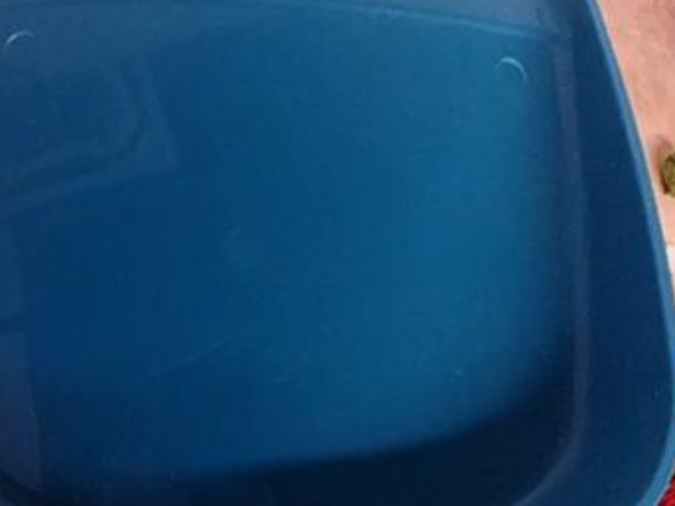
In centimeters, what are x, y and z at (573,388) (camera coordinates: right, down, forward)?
(3.9, 2.2, 11.0)

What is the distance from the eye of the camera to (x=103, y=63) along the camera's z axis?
0.359 feet

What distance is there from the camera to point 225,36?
114mm

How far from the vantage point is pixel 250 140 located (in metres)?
0.111

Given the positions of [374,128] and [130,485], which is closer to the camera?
[130,485]

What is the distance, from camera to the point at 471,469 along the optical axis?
0.341 feet

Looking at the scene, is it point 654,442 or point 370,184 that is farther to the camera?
point 370,184

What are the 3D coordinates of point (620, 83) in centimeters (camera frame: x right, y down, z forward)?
(5.1, -3.1, 11.6)

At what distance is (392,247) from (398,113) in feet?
0.077

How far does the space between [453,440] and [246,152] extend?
0.056m

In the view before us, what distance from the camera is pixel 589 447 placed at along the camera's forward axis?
0.104 meters

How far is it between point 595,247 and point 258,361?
60 millimetres

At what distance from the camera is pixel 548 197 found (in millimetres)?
118

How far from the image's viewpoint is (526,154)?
0.120 meters

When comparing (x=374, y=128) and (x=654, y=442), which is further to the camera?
(x=374, y=128)

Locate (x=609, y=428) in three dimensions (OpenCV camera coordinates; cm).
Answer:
(4.3, 2.7, 10.2)

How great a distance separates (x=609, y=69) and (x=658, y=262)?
1.49 inches

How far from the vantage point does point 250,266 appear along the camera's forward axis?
106 mm

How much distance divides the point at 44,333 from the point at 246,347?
0.031 metres

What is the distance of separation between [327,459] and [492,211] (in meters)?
0.049

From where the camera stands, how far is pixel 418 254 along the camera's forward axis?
0.112 m
